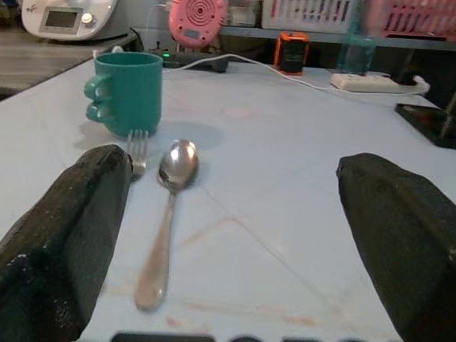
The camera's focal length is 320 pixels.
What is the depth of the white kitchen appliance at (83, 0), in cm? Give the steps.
Physical size: about 29.3 cm
Edge pixels: (24, 0), (120, 0)
Size in pixels = 120 - 24 = 96 px
Distance = focal length * physical size / size in pixels = 320 * 29.3 / 96 = 97.7 cm
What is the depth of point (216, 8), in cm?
76.4
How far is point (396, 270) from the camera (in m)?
0.072
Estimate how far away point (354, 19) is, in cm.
76.5
